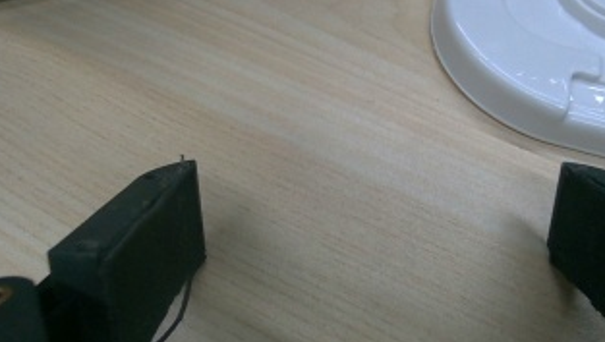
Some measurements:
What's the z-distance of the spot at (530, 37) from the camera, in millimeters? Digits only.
109

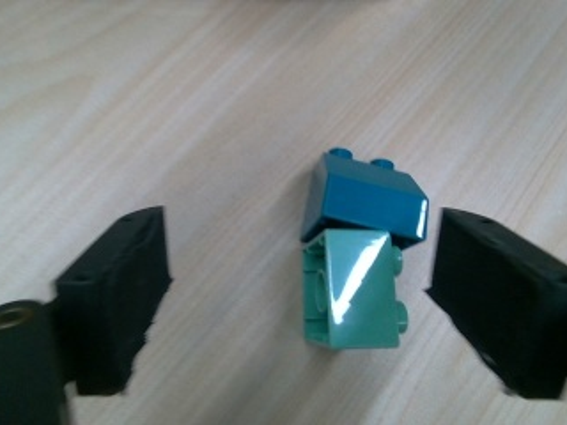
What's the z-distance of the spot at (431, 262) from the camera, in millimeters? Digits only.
145

